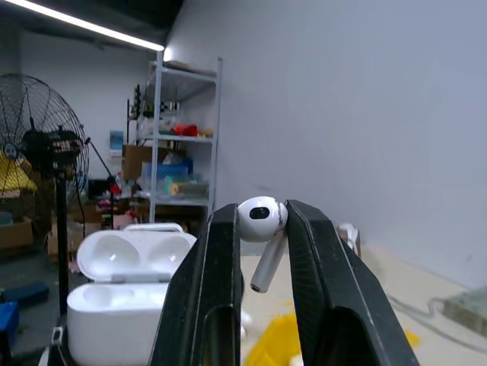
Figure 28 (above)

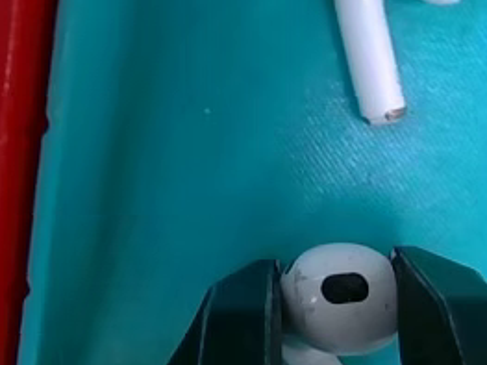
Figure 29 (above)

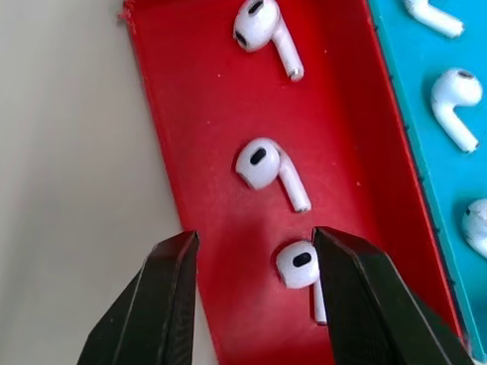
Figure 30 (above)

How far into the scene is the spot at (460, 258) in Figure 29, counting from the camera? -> 4.3 inches.
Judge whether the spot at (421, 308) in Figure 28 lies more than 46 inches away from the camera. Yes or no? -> No.
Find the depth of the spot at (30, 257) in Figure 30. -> 6.6 inches.
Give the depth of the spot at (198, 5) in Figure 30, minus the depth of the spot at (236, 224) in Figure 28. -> 4.0 inches.
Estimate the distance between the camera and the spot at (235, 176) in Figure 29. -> 4.1 inches.
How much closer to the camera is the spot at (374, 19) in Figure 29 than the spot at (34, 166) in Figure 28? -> 39.1 inches.
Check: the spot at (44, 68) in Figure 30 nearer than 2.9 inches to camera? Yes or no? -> No.
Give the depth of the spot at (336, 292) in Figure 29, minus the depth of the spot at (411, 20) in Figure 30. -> -4.5 inches.
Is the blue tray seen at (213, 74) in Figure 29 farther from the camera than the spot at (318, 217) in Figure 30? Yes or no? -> No.
